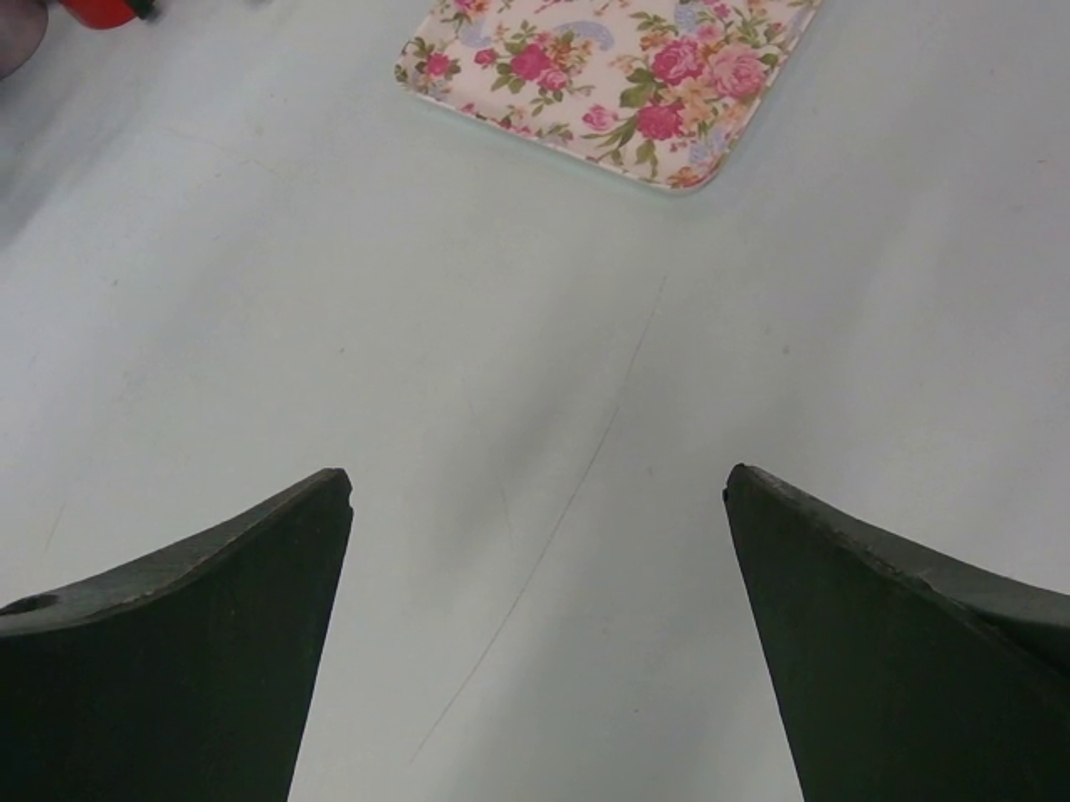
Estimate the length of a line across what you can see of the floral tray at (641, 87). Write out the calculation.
Actual size ≈ 20.1 cm
Opposite edges: (420, 95), (763, 95)
Size in the image = 763 − 420 = 343 px
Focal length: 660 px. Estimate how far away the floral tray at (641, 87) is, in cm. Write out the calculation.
Distance = focal length × actual size / size in the image = 660 × 20.1 / 343 = 38.7 cm
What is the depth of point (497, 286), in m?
0.352
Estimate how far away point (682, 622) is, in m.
0.284
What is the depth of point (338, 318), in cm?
37.1
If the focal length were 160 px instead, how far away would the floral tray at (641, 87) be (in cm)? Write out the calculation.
Distance = focal length × actual size / size in the image = 160 × 20.1 / 343 = 9.4 cm
